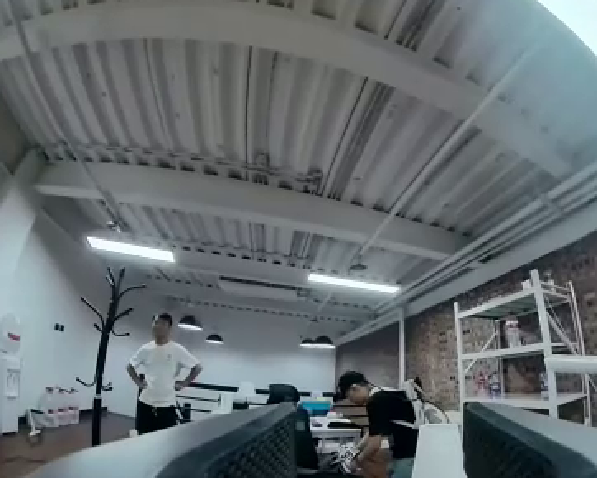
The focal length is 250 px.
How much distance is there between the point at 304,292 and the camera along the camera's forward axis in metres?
4.705

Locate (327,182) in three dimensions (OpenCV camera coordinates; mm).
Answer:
(260, -545, 2408)

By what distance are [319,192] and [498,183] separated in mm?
1755

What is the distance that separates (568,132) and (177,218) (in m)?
4.209

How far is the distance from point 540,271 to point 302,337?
14.661 ft

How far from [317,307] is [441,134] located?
13.390 feet

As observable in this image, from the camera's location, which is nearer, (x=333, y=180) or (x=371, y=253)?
(x=333, y=180)

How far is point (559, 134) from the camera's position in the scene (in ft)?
3.968

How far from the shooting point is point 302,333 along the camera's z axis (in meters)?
5.068

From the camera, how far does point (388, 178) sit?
2.208 meters

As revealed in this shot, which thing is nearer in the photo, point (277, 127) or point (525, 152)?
point (525, 152)

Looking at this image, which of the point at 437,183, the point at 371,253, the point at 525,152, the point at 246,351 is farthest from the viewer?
the point at 246,351

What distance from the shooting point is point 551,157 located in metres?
1.168

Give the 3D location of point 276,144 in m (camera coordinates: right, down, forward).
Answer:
(-0.203, -0.784, 2.136)

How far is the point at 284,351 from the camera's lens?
16.099ft

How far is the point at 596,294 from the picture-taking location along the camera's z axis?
3.272 feet

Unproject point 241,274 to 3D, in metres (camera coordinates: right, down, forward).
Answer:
(-0.943, 0.562, 4.218)

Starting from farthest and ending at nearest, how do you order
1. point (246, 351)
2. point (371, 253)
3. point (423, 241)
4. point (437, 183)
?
point (246, 351) > point (371, 253) > point (423, 241) > point (437, 183)

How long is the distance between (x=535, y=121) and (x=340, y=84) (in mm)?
1419

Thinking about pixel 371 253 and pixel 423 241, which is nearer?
pixel 423 241

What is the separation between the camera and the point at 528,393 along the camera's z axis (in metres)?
1.328

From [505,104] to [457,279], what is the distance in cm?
241.0

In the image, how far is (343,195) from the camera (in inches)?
99.59
